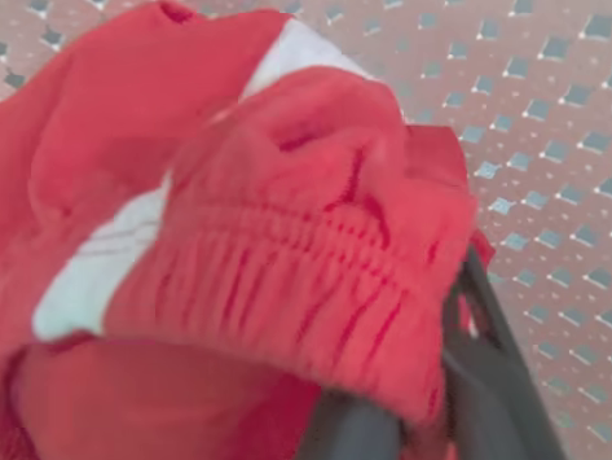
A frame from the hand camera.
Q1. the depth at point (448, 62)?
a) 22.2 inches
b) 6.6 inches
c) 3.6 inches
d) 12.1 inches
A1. b

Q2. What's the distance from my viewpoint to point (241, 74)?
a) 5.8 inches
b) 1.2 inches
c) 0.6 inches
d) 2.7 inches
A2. a

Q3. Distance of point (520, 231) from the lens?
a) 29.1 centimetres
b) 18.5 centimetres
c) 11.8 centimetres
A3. b

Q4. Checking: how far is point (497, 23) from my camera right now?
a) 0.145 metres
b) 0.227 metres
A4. a

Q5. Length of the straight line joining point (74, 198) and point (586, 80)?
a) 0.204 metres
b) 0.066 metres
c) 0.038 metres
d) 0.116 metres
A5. d

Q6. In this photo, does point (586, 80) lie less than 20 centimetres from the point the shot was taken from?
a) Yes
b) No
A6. a

